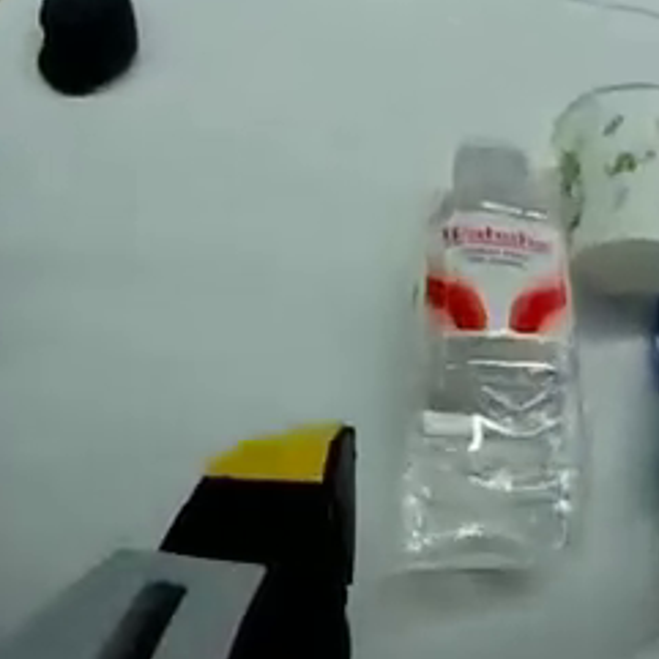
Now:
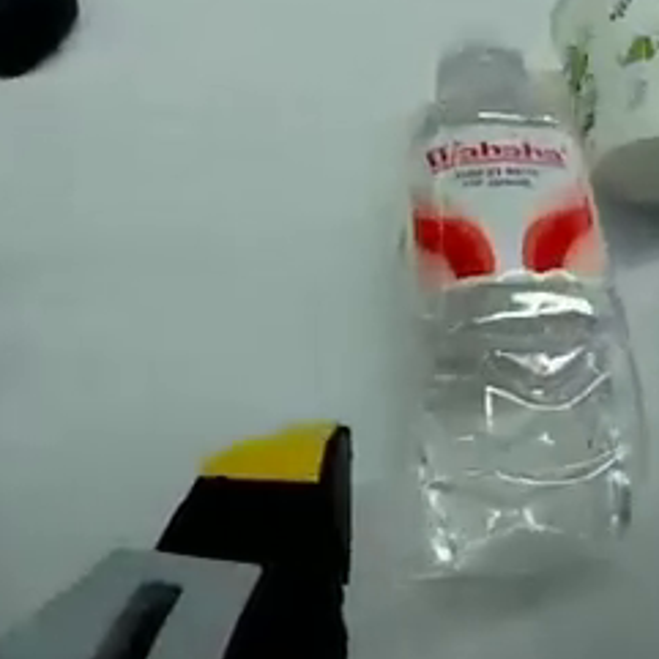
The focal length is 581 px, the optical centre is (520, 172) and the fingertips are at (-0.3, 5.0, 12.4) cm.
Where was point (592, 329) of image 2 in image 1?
[557, 383]
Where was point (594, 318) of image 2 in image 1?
[560, 375]
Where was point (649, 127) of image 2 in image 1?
[624, 229]
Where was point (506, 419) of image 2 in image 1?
[484, 446]
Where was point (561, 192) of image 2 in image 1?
[545, 275]
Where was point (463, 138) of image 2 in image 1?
[472, 222]
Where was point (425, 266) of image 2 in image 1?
[431, 317]
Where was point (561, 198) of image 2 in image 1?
[544, 280]
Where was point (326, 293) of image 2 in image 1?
[342, 328]
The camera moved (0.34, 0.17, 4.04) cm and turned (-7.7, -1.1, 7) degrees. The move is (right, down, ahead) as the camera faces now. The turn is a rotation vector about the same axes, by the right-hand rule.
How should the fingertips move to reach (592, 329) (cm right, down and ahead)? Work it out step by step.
In image 1: (557, 383)
Lens distortion: too large to triangulate
Estimated depth ~ 13.0 cm
Right of the camera = (x - centre x) * depth / focal length = (592 - 520) * 13.0 / 581 = 1.6 cm
Down from the camera = (y - centre y) * depth / focal length = (329 - 172) * 13.0 / 581 = 3.5 cm
From the fingertips = (right, down, depth) - fingertips = (1.6, 3.5, 13.0) - (-0.3, 5.0, 12.4) = (1.9, -1.5, 0.6) cm
If I closed now, would that point be between the fingertips? maybe
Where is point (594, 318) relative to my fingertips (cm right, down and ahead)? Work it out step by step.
In image 1: (560, 375)
Lens distortion: too large to triangulate
Estimated depth ~ 13.1 cm
Right of the camera = (x - centre x) * depth / focal length = (594 - 520) * 13.1 / 581 = 1.7 cm
Down from the camera = (y - centre y) * depth / focal length = (318 - 172) * 13.1 / 581 = 3.3 cm
From the fingertips = (right, down, depth) - fingertips = (1.7, 3.3, 13.1) - (-0.3, 5.0, 12.4) = (2.0, -1.7, 0.7) cm
If I closed now, would that point be between the fingertips? maybe
